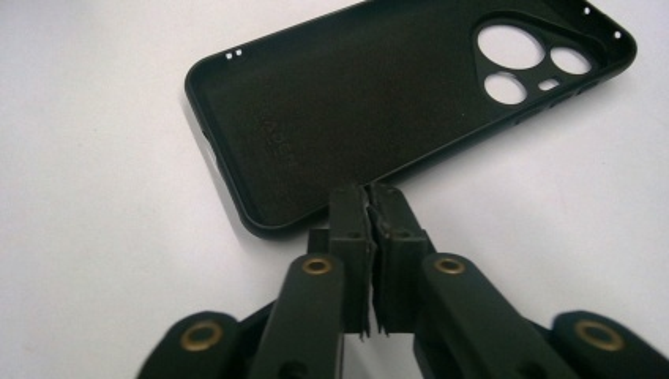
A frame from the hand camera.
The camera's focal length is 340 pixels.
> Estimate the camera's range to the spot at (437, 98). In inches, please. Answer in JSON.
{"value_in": 5.4}
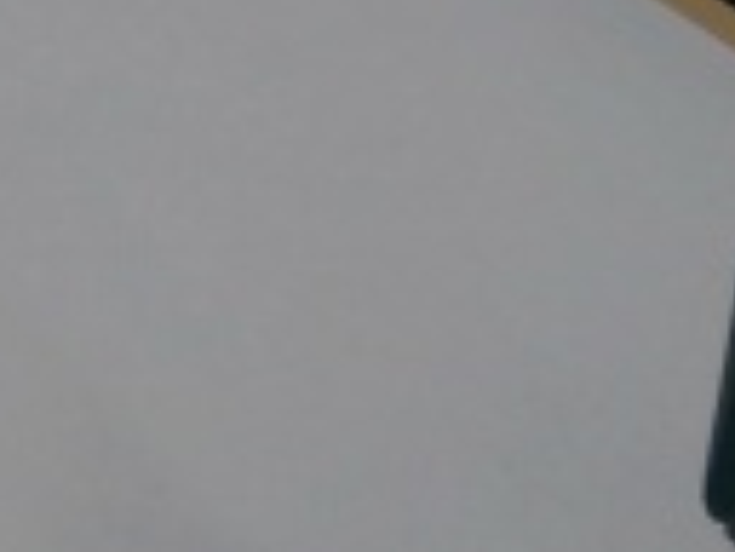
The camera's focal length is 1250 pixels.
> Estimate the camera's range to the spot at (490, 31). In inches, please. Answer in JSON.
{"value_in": 15.0}
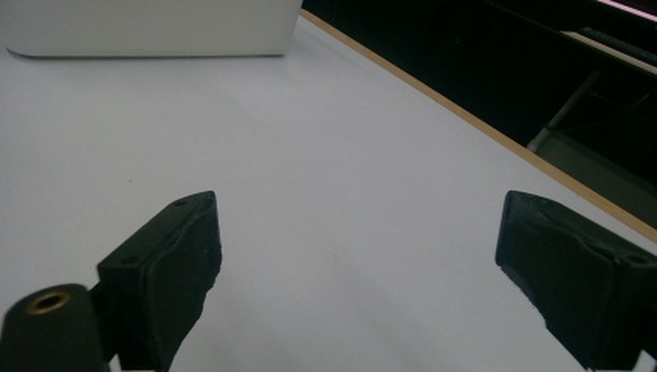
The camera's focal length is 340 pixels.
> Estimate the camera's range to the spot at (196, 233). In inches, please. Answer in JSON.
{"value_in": 3.2}
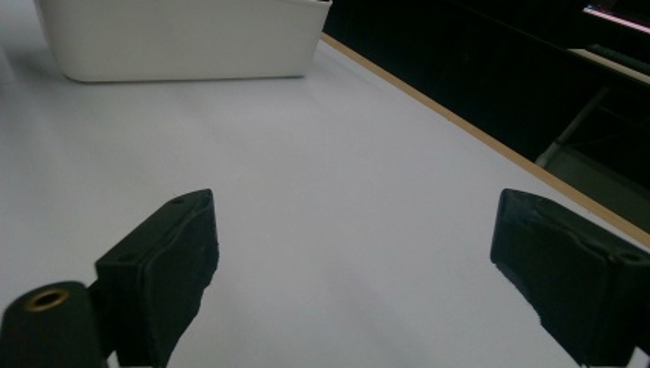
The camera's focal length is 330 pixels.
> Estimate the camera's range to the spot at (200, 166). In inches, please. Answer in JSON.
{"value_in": 9.8}
